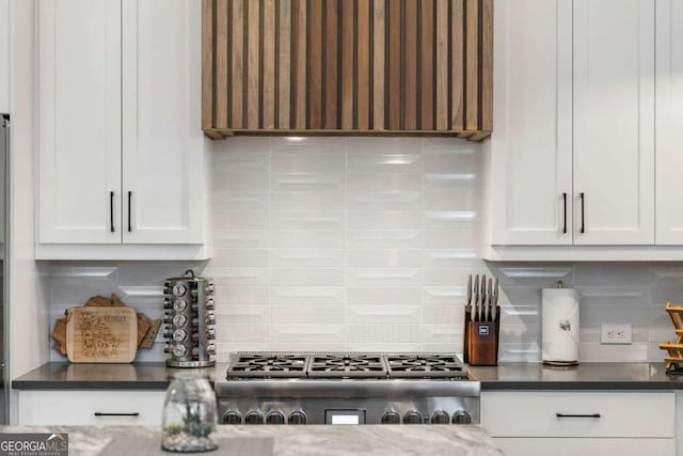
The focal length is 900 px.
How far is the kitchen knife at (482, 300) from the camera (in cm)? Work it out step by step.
Opposite edges: (483, 274), (481, 321)
Physical size across the view ≈ 19.9 cm
Size in the image = √((483 − 481)² + (321 − 274)²) = 47 px
Depth = focal length × physical size / size in the image = 900 × 19.9 / 47 = 381.1 cm
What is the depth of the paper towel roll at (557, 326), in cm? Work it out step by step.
Opposite edges: (560, 287), (560, 365)
Physical size across the view ≈ 32.8 cm
Size in the image = 365 − 287 = 78 px
Depth = focal length × physical size / size in the image = 900 × 32.8 / 78 = 378.5 cm
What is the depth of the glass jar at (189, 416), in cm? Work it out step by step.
Opposite edges: (189, 371), (189, 453)
Physical size across the view ≈ 16.9 cm
Size in the image = 453 − 371 = 82 px
Depth = focal length × physical size / size in the image = 900 × 16.9 / 82 = 185.5 cm
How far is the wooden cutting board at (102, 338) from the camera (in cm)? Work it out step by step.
Opposite edges: (66, 334), (137, 334)
Physical size across the view ≈ 30.8 cm
Size in the image = 137 − 66 = 71 px
Depth = focal length × physical size / size in the image = 900 × 30.8 / 71 = 390.4 cm
